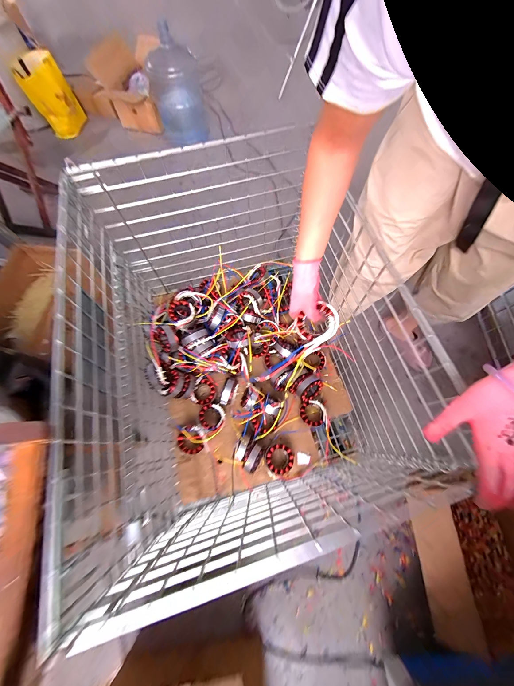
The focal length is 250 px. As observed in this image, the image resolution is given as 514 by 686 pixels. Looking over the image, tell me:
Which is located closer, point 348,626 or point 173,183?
point 173,183

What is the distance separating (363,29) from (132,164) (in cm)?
56.2

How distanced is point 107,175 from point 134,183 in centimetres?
5.5

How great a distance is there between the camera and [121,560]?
444 millimetres

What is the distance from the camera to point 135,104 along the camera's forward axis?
143.4 centimetres

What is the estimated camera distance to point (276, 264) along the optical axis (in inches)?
39.94

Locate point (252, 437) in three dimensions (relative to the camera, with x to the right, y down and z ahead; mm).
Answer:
(-13, 281, 753)

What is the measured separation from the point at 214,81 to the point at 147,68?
1.969 feet

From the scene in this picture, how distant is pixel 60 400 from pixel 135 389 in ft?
0.917

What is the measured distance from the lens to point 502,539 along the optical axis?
814 millimetres

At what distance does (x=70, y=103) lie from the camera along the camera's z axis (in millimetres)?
1454

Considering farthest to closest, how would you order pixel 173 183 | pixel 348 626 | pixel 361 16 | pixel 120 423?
pixel 348 626 > pixel 173 183 > pixel 120 423 > pixel 361 16

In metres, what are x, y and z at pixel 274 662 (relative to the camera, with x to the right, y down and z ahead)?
(0.049, 0.897, 0.709)

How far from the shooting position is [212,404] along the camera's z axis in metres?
0.802

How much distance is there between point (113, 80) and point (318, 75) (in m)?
1.848

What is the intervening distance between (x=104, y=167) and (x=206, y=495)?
2.937ft

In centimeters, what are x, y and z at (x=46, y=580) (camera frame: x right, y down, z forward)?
(-24.6, 27.7, 29.5)

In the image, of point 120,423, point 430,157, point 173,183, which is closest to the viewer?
point 430,157

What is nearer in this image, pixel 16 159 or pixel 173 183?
pixel 173 183

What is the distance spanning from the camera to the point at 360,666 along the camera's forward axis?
2.303 feet

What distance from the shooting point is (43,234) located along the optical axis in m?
1.295

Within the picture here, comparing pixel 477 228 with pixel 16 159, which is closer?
pixel 477 228

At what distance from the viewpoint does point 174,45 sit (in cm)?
124.5
